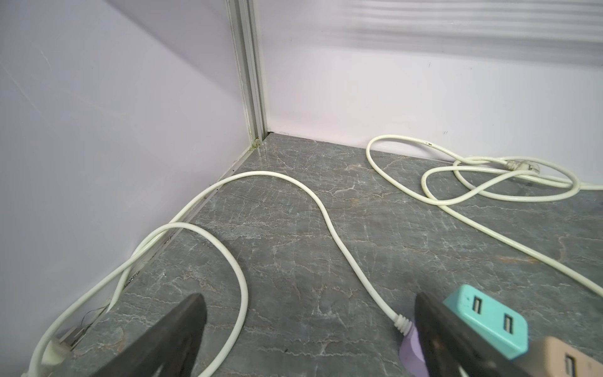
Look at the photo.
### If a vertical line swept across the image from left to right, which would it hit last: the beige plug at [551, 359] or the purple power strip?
the beige plug

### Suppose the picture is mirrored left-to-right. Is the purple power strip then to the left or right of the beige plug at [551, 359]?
right

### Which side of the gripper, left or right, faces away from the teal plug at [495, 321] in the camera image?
left

